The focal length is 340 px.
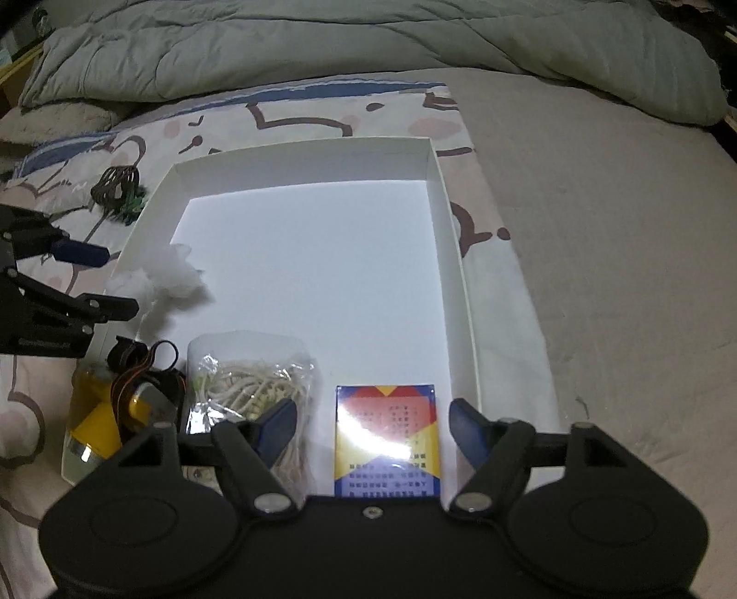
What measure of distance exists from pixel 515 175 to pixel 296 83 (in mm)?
409

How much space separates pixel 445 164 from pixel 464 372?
223 mm

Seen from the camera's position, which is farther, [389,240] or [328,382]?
[389,240]

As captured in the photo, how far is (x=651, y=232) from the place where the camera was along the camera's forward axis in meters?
0.31

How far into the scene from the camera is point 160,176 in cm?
35.3

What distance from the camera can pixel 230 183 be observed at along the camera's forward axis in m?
0.32

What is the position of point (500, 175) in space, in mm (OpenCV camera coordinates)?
(141, -164, 348)

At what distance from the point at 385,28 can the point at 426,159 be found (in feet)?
1.33

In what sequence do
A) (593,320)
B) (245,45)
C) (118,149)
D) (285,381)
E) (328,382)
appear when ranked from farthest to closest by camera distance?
(245,45), (118,149), (593,320), (328,382), (285,381)

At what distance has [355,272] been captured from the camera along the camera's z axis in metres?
0.27

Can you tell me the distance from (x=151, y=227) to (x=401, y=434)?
0.940ft

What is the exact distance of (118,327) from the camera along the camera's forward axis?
222 mm

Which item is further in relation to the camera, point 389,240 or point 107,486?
point 389,240

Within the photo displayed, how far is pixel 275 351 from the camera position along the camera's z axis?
8.59 inches

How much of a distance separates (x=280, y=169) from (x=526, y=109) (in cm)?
40.6

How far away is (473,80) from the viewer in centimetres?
47.9

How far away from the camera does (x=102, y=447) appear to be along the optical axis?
148mm

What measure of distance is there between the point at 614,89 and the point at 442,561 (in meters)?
0.84

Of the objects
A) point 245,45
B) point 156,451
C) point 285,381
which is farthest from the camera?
point 245,45

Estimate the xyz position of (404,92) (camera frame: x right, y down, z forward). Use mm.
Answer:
(39, -310, 392)

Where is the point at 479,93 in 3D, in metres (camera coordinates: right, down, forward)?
(0.170, -0.369, 0.452)

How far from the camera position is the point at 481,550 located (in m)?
0.04
